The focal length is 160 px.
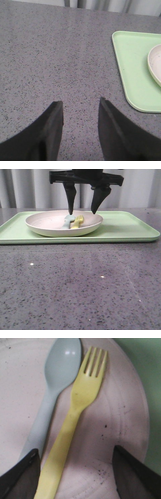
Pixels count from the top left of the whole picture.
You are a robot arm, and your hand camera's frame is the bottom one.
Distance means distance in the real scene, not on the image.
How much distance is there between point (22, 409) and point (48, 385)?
0.036 m

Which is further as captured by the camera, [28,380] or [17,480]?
[28,380]

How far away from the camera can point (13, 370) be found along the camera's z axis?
0.516 feet

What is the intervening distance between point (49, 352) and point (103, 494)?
0.462ft

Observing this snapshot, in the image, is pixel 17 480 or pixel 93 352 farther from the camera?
pixel 93 352

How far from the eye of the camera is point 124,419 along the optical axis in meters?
0.156

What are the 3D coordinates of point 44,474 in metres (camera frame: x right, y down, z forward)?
(-0.034, 0.053, 0.157)

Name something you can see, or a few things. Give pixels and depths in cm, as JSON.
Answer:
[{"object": "fork", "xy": [79, 405], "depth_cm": 15.2}]

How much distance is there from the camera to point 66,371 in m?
0.149

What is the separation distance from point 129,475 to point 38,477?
55 mm

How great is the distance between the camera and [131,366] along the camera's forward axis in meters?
0.138

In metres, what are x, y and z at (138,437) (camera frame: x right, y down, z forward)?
(0.050, 0.016, 0.144)

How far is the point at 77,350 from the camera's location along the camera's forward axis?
5.71 inches

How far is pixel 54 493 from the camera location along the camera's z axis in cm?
15.7

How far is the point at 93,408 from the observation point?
0.534 ft

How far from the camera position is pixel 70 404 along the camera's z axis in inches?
6.12

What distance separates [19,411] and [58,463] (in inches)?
2.46
